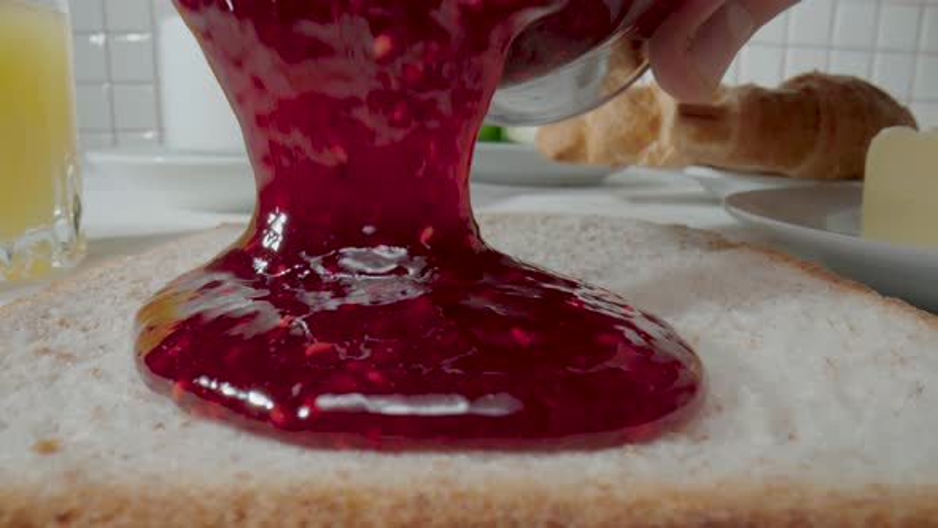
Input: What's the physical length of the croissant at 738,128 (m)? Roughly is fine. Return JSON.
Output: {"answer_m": 0.14}
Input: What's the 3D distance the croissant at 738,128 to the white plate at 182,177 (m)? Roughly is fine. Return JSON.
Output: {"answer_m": 0.20}
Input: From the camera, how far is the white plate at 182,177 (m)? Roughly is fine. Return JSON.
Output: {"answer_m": 0.45}
